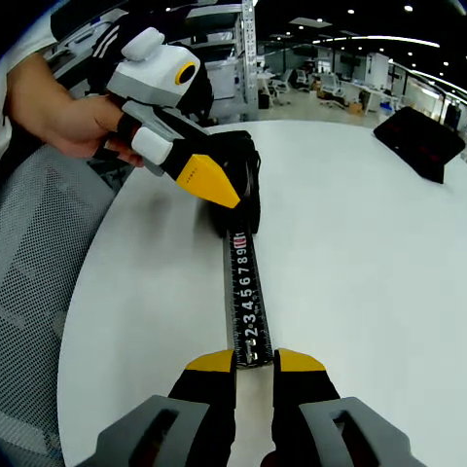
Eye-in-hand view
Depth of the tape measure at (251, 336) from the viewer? 4.6 in
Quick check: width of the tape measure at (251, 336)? 0.9 in
